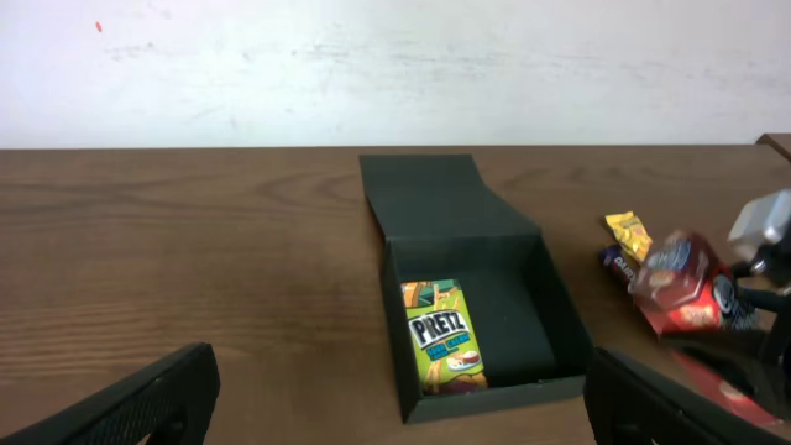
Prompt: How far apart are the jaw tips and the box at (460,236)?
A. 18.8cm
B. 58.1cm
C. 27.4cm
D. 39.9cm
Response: D

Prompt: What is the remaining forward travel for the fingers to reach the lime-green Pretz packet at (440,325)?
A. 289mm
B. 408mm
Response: A

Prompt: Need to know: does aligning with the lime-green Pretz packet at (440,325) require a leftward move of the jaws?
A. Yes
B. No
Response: B

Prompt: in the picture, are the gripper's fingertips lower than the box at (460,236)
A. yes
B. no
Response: A

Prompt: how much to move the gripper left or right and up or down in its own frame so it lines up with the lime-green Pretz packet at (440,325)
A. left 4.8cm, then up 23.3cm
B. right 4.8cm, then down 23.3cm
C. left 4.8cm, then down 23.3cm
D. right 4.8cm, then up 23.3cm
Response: B

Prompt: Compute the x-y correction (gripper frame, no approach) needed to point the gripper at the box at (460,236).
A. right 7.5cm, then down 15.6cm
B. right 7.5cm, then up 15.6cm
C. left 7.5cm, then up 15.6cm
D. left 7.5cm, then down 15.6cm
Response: A

